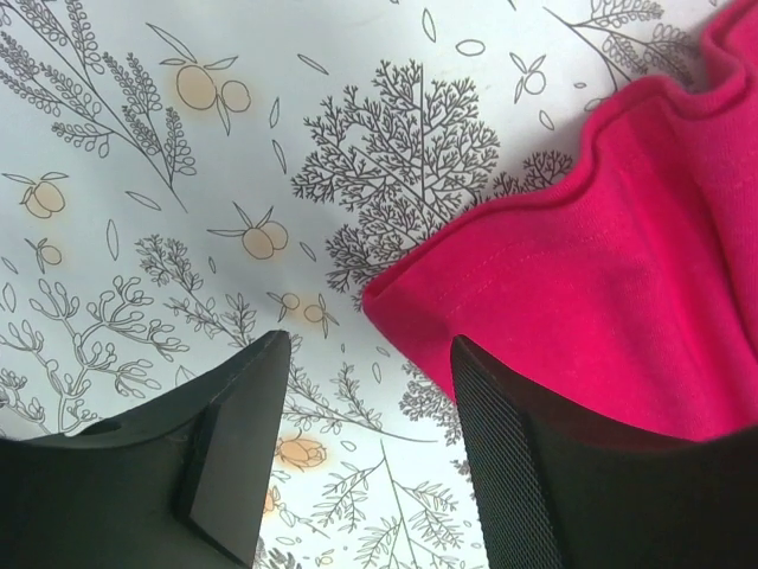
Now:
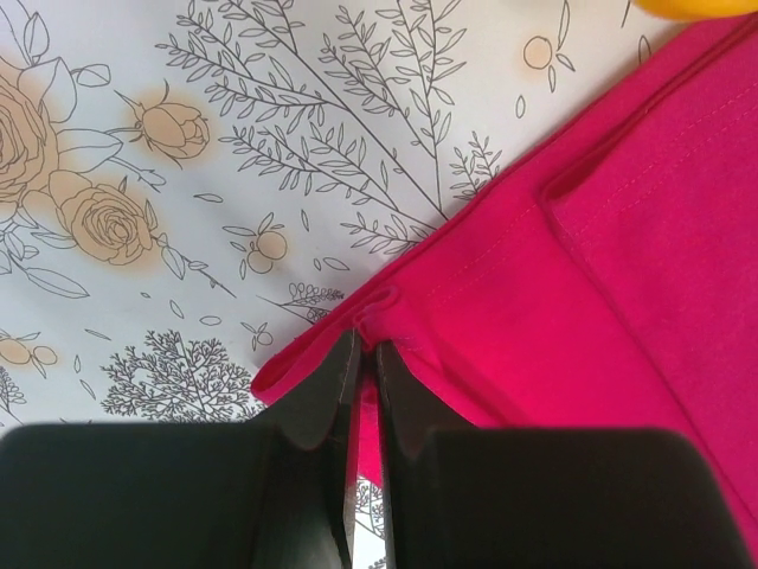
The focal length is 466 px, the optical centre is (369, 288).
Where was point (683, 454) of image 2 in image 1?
on the gripper
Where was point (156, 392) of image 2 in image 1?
[368, 166]
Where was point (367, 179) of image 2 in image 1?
out of view
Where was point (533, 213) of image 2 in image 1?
out of view
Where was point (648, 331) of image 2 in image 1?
out of view
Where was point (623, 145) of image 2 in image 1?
out of view
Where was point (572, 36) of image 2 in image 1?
out of view
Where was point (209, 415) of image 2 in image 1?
[428, 208]
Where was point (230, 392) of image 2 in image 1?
[465, 172]
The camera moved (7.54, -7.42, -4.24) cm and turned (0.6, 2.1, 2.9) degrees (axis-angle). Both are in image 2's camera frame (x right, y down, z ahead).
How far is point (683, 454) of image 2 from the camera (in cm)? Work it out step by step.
Match in image 1: it moves with the camera, so can't triangulate
Estimated depth ≈ 3.2 cm
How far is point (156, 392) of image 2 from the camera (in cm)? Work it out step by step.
Match in image 1: (368, 166)
Lens distortion: small
With the camera's turn undone = (368, 166) rotated by (-0.6, -2.1, -2.9) degrees = (345, 172)
Parallax in y = 172 - 392 = -220 px
Pixels from centre = 172 - 288 = -116 px
Depth = (focal length * move down - pixels from centre * move ahead) / parallax = (466 * (-7.42) - (-116) * (-4.24)) / (-220) = (-3457.72 - 491.84) / (-220) = -3949.56 / (-220) = 18.0 cm
